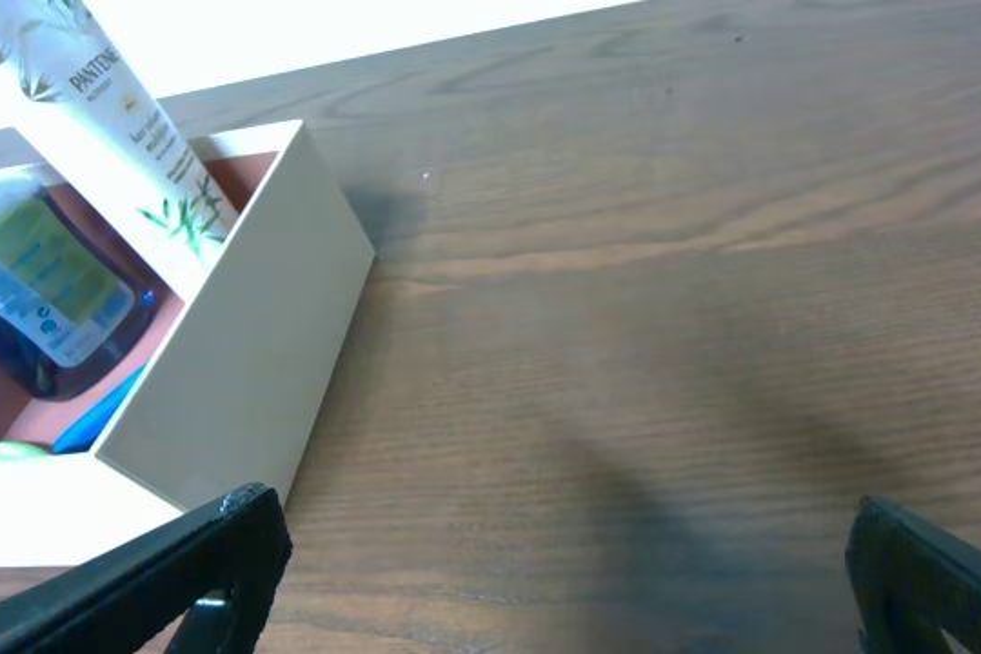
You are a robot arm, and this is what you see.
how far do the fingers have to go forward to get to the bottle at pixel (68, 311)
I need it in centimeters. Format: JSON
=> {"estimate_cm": 21.1}
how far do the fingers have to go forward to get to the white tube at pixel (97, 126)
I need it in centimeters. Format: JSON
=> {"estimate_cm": 17.9}
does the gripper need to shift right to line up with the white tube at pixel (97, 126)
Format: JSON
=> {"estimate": false}
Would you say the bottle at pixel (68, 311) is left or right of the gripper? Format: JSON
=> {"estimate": "left"}
